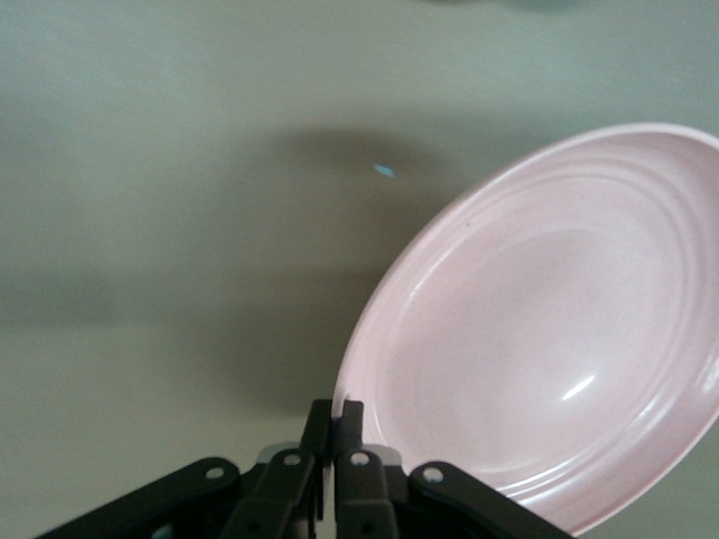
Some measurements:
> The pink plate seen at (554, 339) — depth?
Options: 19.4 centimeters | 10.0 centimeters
19.4 centimeters
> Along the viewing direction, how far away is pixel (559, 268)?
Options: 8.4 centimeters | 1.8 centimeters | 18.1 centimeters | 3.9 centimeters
18.1 centimeters
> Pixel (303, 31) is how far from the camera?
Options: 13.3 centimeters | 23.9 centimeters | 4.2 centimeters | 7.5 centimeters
23.9 centimeters
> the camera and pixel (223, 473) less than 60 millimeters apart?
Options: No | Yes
No
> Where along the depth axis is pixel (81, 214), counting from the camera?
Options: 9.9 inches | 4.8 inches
9.9 inches
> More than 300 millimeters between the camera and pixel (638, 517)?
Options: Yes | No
Yes
